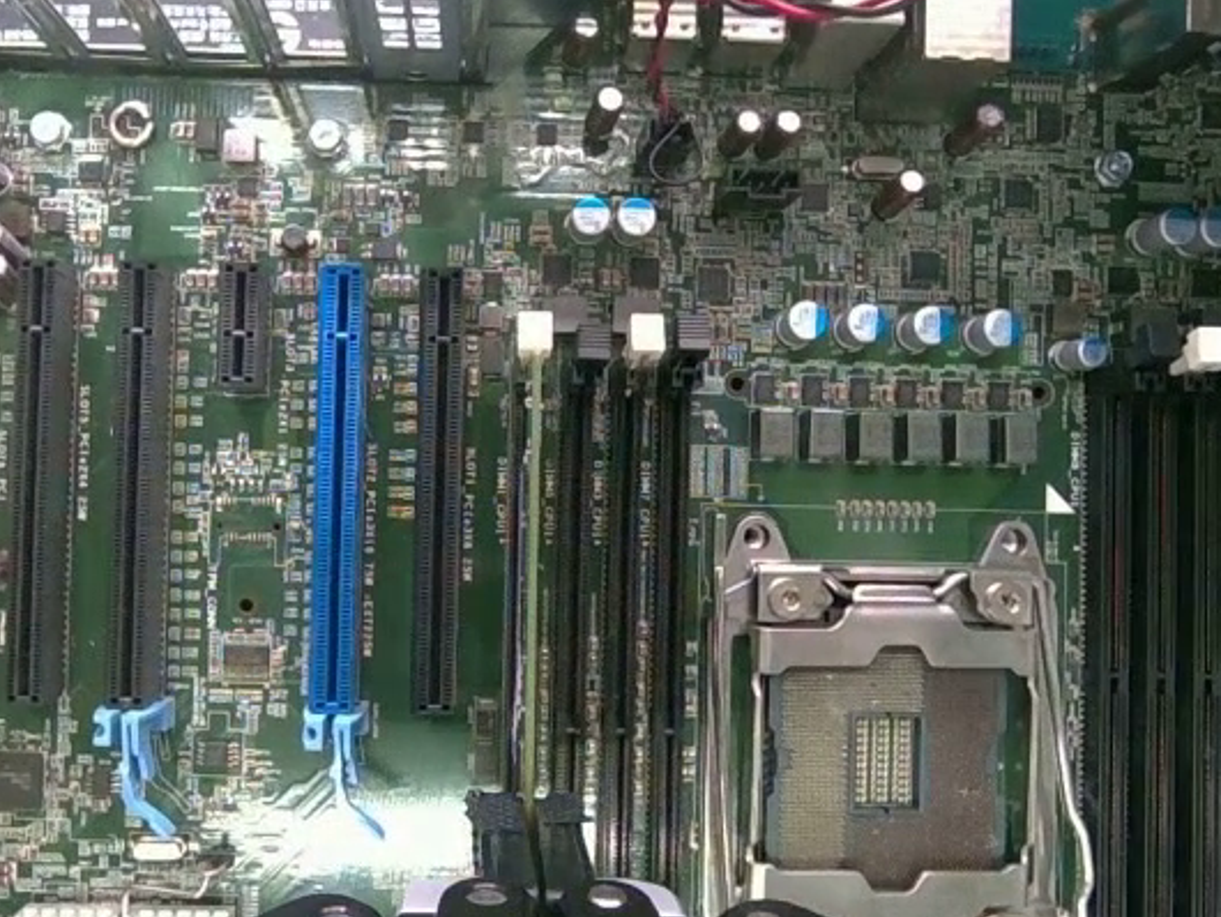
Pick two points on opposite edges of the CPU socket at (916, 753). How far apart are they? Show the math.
True size ≈ 7.8 cm
Edge pixels: (700, 746), (1071, 759)
Size in pixels = √((1071 - 700)² + (759 - 746)²) = 371 px
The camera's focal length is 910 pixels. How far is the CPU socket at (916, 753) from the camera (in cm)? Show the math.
Distance from the camera = focal length × true size / size in pixels = 910 × 7.8 / 371 = 19.1 cm
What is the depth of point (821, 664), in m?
0.19
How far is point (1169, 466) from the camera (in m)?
0.19
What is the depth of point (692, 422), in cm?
19.5
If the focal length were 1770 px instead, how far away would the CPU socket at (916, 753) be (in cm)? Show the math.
Distance from the camera = focal length × true size / size in pixels = 1770 × 7.8 / 371 = 37.2 cm
